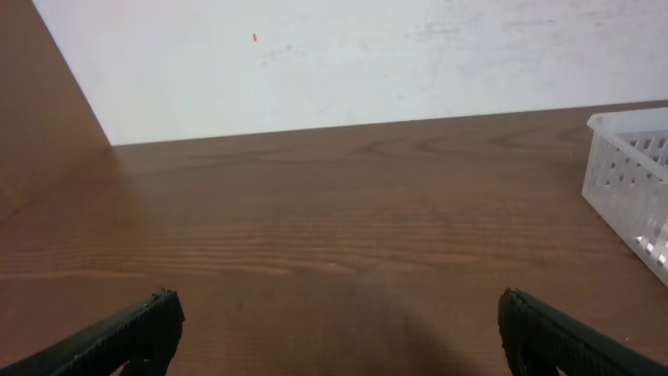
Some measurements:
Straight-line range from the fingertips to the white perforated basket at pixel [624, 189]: 32.6 centimeters.
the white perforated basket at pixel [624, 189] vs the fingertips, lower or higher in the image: Higher.
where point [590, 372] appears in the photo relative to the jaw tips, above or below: Below.
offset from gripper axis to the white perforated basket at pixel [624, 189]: Right: 25.5 centimeters and down: 5.8 centimeters.
